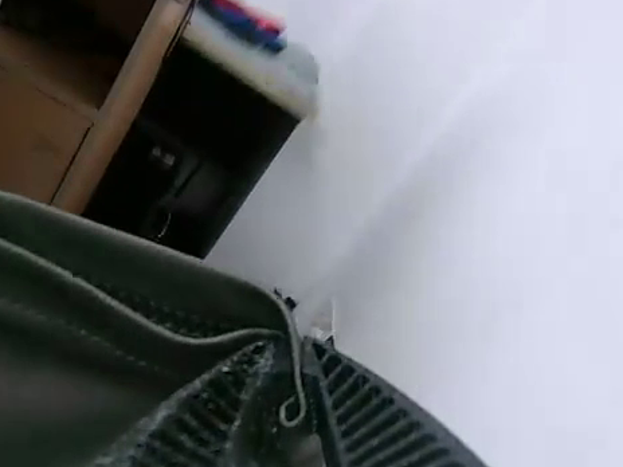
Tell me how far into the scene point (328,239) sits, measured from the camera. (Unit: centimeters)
roughly 86.9 centimeters
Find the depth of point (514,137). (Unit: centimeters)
roughly 67.2 centimeters
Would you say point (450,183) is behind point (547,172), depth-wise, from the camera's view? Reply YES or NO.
YES
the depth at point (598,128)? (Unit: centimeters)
roughly 59.9 centimeters
